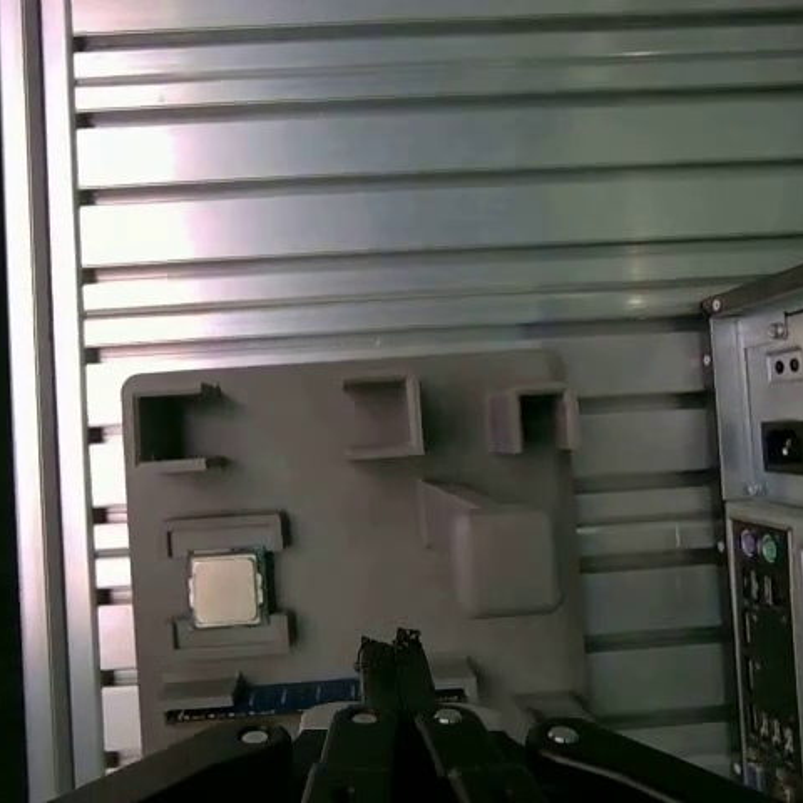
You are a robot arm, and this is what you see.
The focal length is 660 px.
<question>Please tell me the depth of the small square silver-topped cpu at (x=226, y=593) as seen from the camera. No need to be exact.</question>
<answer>31 cm</answer>
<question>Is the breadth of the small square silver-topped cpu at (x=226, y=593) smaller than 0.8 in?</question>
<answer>no</answer>
